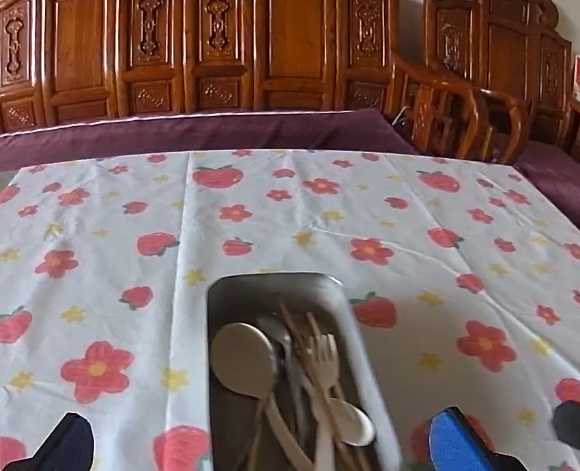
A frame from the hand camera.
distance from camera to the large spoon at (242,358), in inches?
13.0 in
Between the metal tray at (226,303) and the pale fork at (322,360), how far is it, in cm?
10.1 cm
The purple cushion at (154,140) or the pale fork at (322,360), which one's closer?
the pale fork
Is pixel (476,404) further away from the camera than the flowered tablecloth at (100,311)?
nope
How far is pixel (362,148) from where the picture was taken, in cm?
108.6 cm
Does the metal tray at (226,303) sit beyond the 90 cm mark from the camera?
nope
